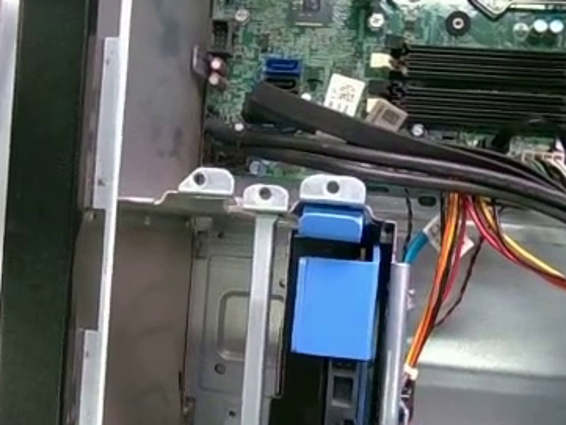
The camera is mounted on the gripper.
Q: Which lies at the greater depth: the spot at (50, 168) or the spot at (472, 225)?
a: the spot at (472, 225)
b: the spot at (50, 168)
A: a
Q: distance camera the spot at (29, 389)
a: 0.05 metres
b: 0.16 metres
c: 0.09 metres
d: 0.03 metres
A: b
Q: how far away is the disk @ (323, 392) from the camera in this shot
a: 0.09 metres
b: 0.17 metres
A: b
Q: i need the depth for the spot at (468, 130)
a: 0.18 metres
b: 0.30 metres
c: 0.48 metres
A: b
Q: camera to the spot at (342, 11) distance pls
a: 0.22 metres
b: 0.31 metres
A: b
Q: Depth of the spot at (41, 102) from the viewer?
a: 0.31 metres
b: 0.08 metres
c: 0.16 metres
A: c
